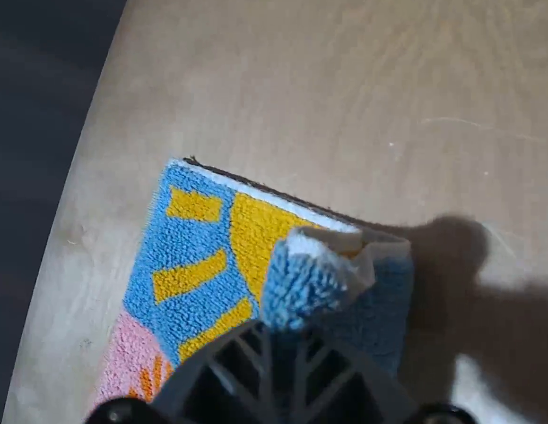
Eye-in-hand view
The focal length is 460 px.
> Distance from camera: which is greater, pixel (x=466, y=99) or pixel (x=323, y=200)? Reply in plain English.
In this photo, of pixel (x=466, y=99) and pixel (x=323, y=200), the more distant one is pixel (x=323, y=200).
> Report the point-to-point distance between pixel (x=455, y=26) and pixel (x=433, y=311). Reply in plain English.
In the real scene, pixel (x=455, y=26) and pixel (x=433, y=311) are separated by 0.116 metres, point to point.
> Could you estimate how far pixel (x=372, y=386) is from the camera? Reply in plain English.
Seen from the camera, pixel (x=372, y=386) lies at a depth of 0.089 metres.
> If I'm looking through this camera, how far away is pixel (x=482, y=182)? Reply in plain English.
In camera coordinates, pixel (x=482, y=182) has a depth of 0.159 metres.
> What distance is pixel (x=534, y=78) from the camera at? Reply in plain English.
The image puts pixel (x=534, y=78) at a depth of 0.152 metres.
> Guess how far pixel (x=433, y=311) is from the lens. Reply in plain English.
Measured from the camera, pixel (x=433, y=311) is 0.161 metres away.
